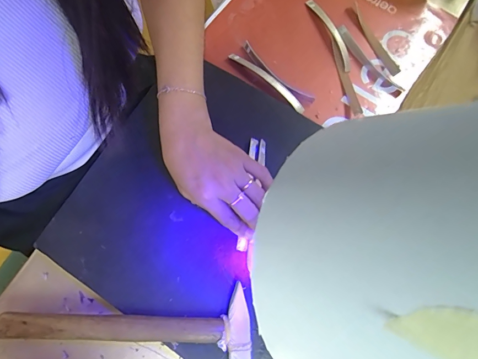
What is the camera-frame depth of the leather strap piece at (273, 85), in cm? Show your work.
Edge pixels: (231, 54), (304, 110)
Actual size across the line of sight ≈ 12.3 cm
Apparent size = √((304 − 231)² + (110 − 54)²) = 92 px
Focal length ≈ 330 px
Distance = focal length × actual size ÷ apparent size = 330 × 12.3 ÷ 92 = 44.1 cm
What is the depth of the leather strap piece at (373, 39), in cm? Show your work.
Edge pixels: (352, 7), (397, 74)
Actual size across the line of sight ≈ 11.4 cm
Apparent size = √((397 − 352)² + (74 − 7)²) = 81 px
Distance = focal length × actual size ÷ apparent size = 330 × 11.4 ÷ 81 = 46.4 cm
